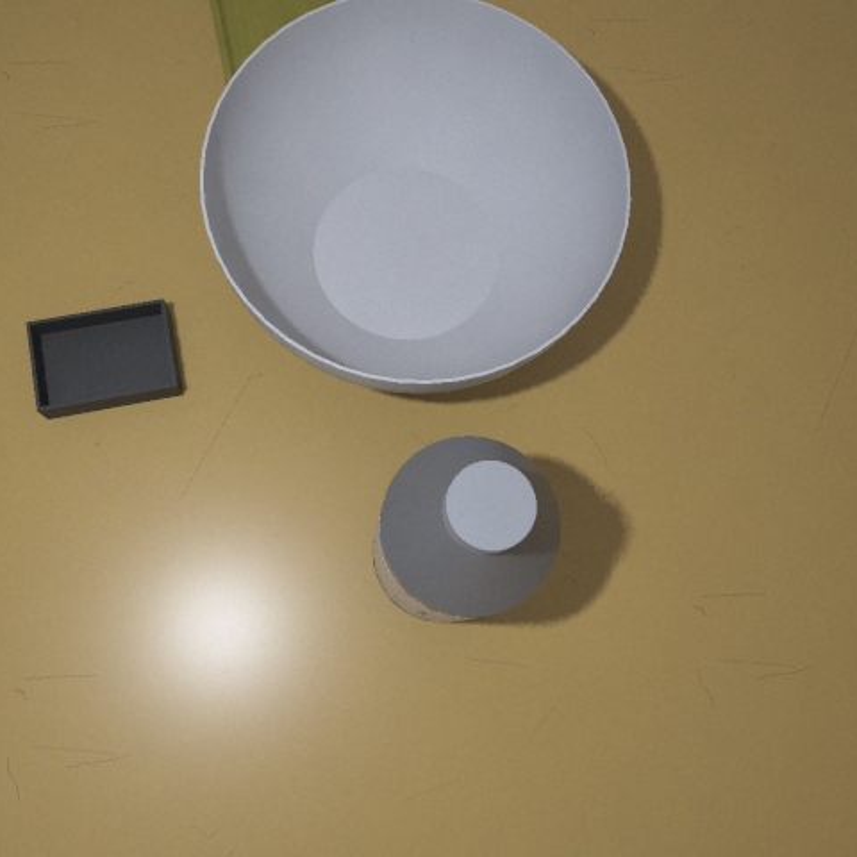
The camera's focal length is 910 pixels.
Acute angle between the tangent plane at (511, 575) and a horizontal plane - 57°
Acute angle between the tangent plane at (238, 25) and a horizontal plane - 0°
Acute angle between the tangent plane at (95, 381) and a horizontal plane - 0°
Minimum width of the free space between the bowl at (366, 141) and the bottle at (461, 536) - 31 mm
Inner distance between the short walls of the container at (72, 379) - 66 mm
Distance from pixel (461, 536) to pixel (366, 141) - 281 mm
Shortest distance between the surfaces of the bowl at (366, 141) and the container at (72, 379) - 49 mm
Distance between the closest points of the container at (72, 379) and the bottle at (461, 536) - 121 mm
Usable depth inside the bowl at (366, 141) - 83 mm
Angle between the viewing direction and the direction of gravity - 14°
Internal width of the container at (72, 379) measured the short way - 44 mm
